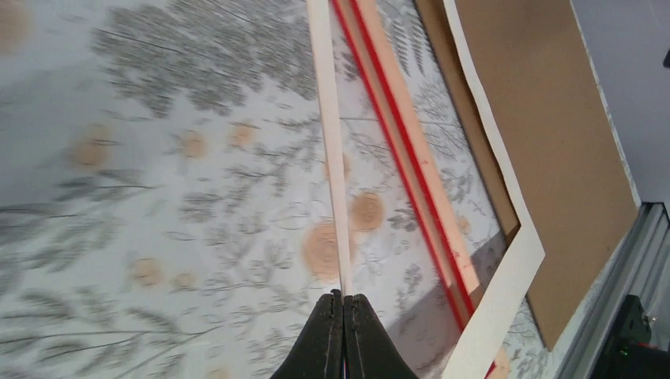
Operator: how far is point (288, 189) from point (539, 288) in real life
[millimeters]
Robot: 287 millimeters.
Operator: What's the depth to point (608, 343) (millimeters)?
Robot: 405 millimeters.
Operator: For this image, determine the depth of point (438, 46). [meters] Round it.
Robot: 0.30 meters.
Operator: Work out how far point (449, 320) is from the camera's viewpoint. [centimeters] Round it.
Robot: 28 centimeters.
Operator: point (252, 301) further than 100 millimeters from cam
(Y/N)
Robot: Y.
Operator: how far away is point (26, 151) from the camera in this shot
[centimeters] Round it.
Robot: 15 centimeters.
